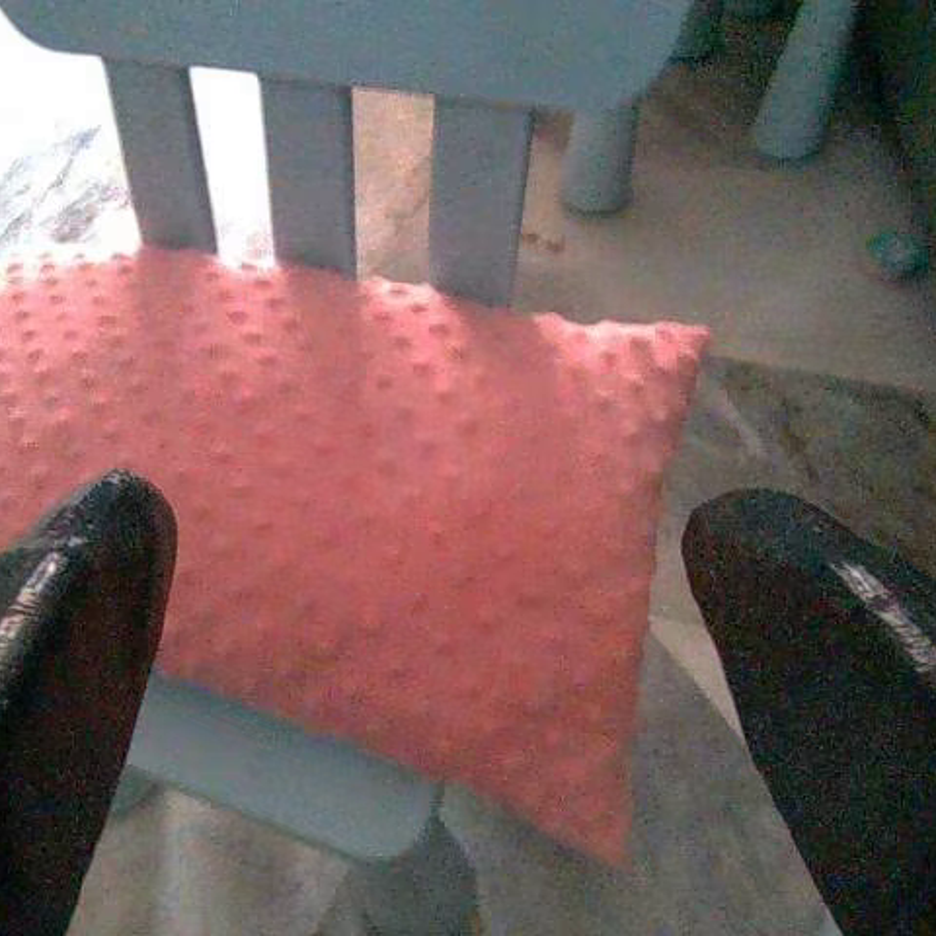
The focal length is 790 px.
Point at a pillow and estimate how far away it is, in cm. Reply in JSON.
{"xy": [309, 498], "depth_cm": 34.0}
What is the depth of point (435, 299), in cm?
41.1
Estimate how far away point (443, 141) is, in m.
0.39
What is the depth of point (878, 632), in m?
0.07
